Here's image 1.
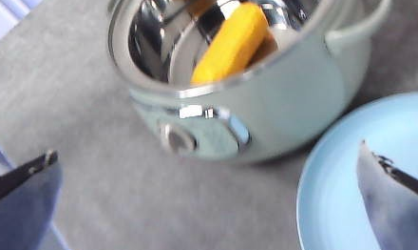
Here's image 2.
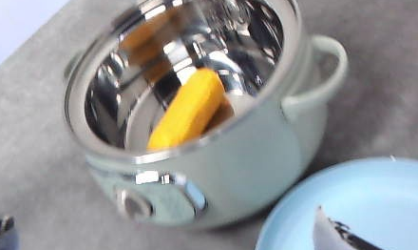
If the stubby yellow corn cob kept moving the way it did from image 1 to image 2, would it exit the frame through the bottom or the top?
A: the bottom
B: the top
A
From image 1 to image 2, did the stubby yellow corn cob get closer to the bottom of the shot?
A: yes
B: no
A
